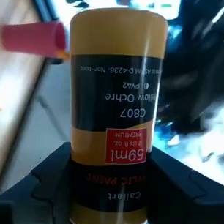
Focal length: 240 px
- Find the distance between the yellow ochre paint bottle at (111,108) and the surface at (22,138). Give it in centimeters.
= 57.3
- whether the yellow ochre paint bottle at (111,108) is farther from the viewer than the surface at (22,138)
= No
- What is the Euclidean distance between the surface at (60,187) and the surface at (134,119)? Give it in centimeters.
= 3.2
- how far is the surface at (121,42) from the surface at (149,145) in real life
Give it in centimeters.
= 3.7
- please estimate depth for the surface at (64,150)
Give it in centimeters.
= 9.3
